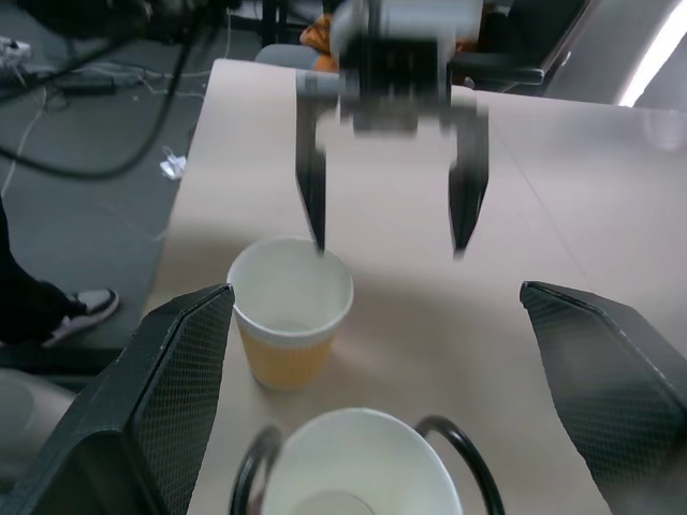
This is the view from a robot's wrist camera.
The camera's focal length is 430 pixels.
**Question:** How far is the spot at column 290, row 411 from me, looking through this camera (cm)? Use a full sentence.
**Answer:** The range from the camera to the spot at column 290, row 411 is 28.3 cm.

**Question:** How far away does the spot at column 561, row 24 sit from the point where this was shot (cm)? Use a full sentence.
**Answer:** The picture puts the spot at column 561, row 24 at a depth of 91.0 cm.

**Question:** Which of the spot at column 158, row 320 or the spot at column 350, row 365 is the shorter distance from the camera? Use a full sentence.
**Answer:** Comparing the spot at column 158, row 320 and the spot at column 350, row 365, the smaller distance from the camera belongs to the spot at column 158, row 320.

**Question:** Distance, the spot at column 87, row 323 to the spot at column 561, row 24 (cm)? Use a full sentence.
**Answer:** In the real scene, the spot at column 87, row 323 and the spot at column 561, row 24 are separated by 142.3 cm, point to point.

